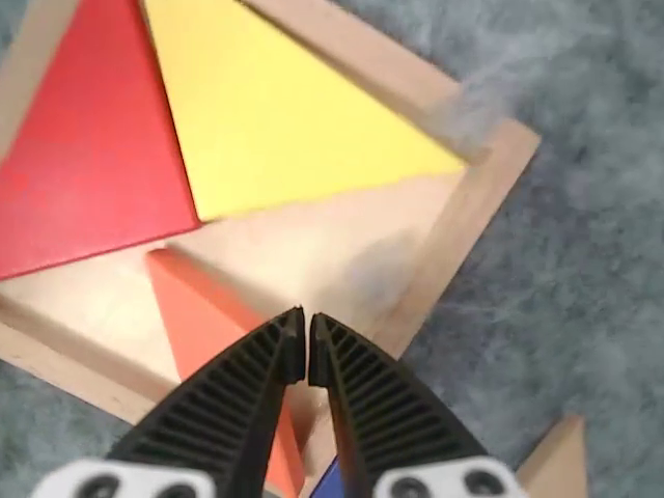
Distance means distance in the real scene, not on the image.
distance from point (615,376) to point (256,298) is roughly 4 inches
From the camera, point (615,376) is more distant than point (238,43) by 1 inch.
In camera coordinates, point (47,131) has a depth of 5 inches.
